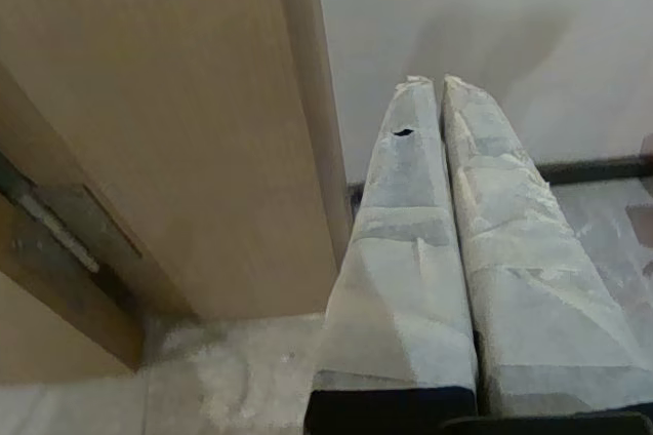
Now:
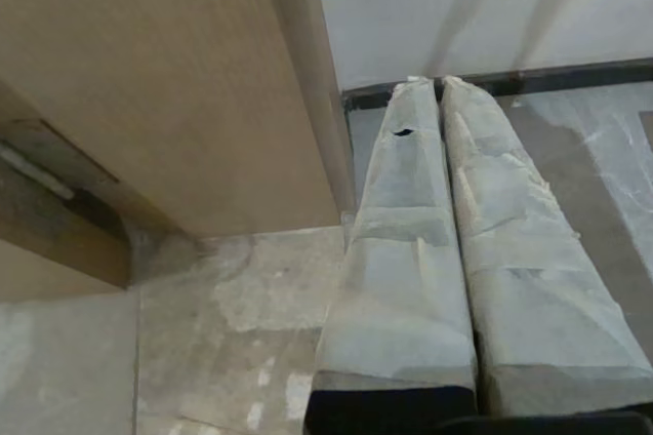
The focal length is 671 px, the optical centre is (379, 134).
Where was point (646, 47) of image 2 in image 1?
[626, 144]
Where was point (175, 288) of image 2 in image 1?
[184, 372]
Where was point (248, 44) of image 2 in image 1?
[272, 109]
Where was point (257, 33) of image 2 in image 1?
[281, 98]
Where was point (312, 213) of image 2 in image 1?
[318, 296]
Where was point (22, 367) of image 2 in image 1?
out of view
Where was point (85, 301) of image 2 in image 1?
[96, 383]
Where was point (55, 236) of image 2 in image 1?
[80, 304]
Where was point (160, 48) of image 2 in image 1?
[199, 111]
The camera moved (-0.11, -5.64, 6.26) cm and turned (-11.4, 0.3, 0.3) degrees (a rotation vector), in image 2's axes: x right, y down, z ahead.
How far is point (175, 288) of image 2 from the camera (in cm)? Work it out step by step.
Match in image 1: (184, 372)
Lens distortion: small
Without the rotation = (184, 372) rotated by (11.4, -0.3, -0.3) degrees = (191, 231)
Parallax in y = 231 - 288 = -57 px
Pixels from centre = 231 - 134 = 97 px
Depth = (focal length * move down - pixels from centre * move ahead) / parallax = (671 * (-5.64) - 97 * 6.26) / (-57) = (-3784.44 - 607.22) / (-57) = -4391.66 / (-57) = 77.0 cm
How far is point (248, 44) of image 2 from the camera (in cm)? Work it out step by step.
Match in image 1: (272, 109)
Lens distortion: small
Without the rotation = (272, 109) rotated by (11.4, -0.3, -0.3) degrees = (265, -27)
Parallax in y = -27 - 44 = -71 px
Pixels from centre = -27 - 134 = -161 px
Depth = (focal length * move down - pixels from centre * move ahead) / parallax = (671 * (-5.64) - (-161) * 6.26) / (-71) = (-3784.44 - (-1007.86)) / (-71) = -2776.58 / (-71) = 39.1 cm
